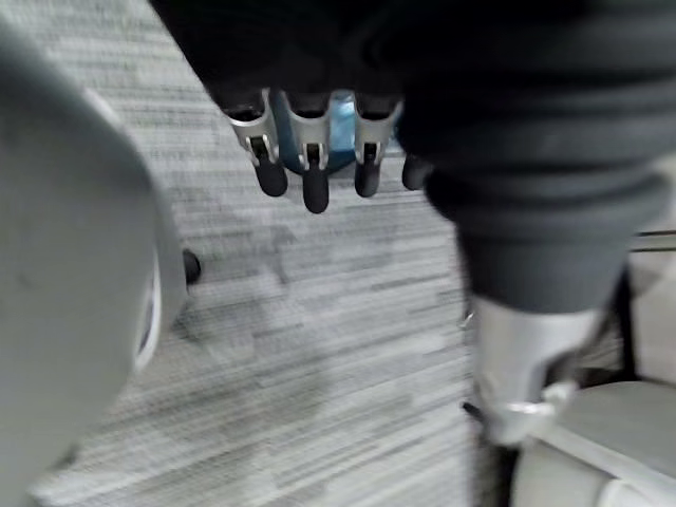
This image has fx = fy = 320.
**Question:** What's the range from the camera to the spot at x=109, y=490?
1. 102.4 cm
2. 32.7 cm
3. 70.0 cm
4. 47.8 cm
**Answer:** 4

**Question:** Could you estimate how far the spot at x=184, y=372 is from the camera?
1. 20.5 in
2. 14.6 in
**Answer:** 1

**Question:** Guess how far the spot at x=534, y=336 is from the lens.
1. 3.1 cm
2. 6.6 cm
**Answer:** 2

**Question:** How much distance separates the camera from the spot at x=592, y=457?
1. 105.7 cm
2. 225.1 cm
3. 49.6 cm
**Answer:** 3

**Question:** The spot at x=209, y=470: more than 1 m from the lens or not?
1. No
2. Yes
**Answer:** 1

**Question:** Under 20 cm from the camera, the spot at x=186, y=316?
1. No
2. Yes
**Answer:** 1

